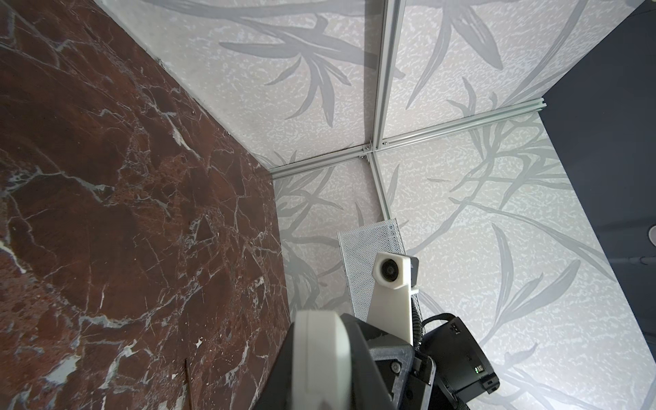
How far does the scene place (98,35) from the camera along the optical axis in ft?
0.88

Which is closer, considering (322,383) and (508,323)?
(322,383)

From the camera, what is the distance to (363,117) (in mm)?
678

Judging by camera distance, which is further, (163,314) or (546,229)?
(546,229)

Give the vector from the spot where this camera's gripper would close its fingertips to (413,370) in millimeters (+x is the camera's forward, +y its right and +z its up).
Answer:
(110, 78, -87)

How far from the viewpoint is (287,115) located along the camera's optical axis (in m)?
0.60

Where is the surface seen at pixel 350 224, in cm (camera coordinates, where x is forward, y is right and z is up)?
(79.9, 8.3, -6.7)

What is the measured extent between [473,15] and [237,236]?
2.050 ft

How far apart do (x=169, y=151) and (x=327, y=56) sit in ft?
1.10

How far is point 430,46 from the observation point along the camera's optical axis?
492 millimetres

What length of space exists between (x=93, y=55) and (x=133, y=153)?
0.343 feet

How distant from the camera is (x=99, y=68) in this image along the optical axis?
0.26 metres

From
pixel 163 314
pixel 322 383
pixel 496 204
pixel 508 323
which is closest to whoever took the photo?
pixel 322 383

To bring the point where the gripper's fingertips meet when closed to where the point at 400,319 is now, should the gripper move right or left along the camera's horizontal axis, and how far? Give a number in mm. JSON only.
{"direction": "right", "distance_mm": 75}

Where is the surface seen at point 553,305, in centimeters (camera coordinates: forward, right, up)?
(65.7, 65.1, -27.2)

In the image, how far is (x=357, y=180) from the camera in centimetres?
82.4

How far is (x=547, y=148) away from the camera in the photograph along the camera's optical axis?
753 millimetres

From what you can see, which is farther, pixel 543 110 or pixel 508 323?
pixel 543 110

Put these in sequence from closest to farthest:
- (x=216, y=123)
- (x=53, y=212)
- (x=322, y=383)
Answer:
(x=322, y=383), (x=53, y=212), (x=216, y=123)

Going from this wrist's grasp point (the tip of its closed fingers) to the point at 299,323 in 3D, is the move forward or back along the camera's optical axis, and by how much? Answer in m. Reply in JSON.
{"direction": "back", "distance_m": 0.025}

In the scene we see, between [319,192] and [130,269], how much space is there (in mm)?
624

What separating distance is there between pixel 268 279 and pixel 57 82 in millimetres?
490

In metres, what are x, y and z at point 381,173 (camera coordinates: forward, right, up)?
(0.794, 0.188, 0.099)

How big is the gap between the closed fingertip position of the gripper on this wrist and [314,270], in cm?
70.7

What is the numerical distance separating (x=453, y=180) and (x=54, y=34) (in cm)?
89.0

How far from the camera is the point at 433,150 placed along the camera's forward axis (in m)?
0.81

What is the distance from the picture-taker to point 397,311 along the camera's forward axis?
232mm
